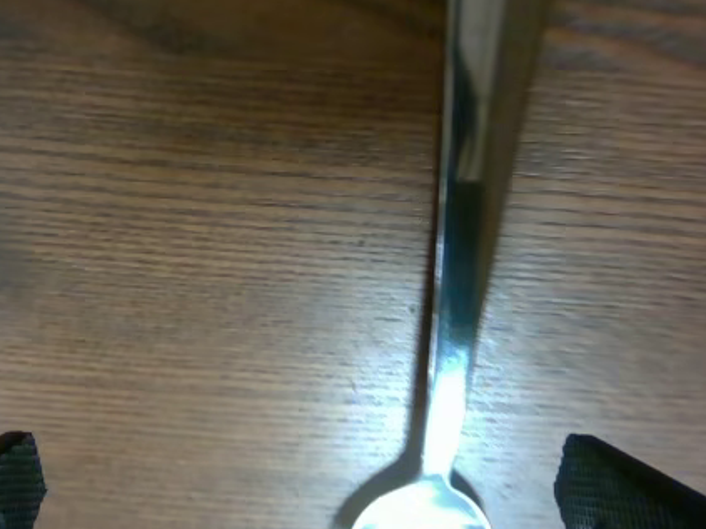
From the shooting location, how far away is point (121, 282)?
0.111 metres

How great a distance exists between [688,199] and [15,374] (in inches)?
5.91

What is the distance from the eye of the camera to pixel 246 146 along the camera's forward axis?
10.3 centimetres

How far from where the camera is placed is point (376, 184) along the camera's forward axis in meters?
0.108

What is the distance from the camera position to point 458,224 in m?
0.113

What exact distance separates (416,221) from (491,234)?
1.6cm

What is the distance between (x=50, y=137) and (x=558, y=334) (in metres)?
0.114

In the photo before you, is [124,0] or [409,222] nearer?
[124,0]

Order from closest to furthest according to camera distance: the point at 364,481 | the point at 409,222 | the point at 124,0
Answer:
the point at 124,0 < the point at 409,222 < the point at 364,481

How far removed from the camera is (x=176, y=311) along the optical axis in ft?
0.377

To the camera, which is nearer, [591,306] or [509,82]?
[509,82]

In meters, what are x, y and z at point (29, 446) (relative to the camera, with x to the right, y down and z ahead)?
(-0.055, 0.031, 0.086)

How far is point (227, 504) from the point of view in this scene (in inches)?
5.43

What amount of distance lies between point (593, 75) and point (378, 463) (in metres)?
0.098

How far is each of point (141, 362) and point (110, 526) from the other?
5.4 centimetres

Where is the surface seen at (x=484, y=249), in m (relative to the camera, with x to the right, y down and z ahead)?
(0.027, -0.003, 0.116)

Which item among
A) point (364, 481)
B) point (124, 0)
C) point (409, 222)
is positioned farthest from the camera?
point (364, 481)

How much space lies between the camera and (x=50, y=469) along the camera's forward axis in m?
0.129

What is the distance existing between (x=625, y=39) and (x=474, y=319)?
0.060 metres

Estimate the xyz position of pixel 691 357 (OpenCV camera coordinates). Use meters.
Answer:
(0.077, 0.021, 0.132)

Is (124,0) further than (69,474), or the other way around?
(69,474)

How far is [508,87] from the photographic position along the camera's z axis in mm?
103

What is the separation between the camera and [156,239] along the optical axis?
108 mm
